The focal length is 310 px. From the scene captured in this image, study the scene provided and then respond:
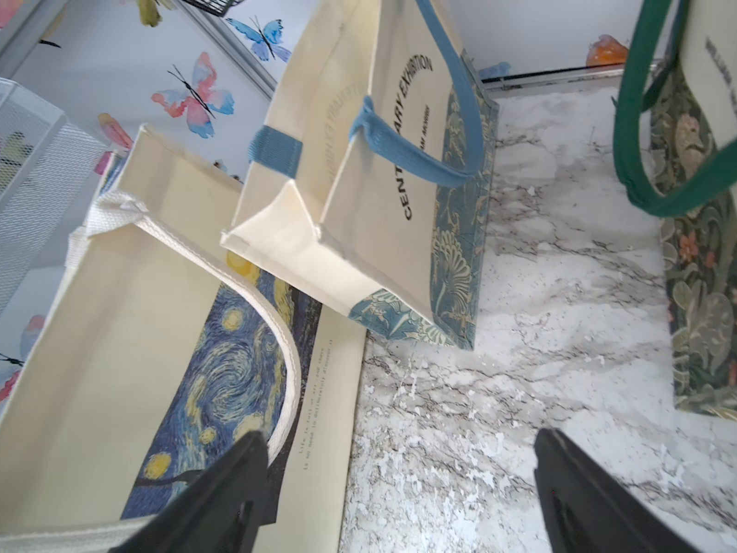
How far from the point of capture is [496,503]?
0.275 metres

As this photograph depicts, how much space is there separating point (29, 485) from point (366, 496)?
10.73 inches

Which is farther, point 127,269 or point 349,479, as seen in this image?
point 349,479

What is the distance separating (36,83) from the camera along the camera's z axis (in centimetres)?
52.2

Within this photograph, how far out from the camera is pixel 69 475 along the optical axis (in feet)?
0.642

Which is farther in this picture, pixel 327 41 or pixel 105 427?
pixel 327 41

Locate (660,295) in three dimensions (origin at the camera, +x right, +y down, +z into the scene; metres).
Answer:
(0.265, 0.016, 0.258)

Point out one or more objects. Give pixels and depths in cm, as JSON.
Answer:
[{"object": "bag", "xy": [141, 335], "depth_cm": 23.0}]

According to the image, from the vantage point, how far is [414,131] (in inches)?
11.37

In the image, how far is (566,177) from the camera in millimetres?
343

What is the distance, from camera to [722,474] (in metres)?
0.203

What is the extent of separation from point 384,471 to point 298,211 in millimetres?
285

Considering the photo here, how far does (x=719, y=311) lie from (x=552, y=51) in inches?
14.35

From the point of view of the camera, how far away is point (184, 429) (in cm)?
24.2

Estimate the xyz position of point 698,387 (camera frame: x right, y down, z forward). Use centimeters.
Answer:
(24.4, 7.7, 20.8)

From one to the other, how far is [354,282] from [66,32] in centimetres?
63.8

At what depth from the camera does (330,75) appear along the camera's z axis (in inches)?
12.69

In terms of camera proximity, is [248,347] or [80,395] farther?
[248,347]
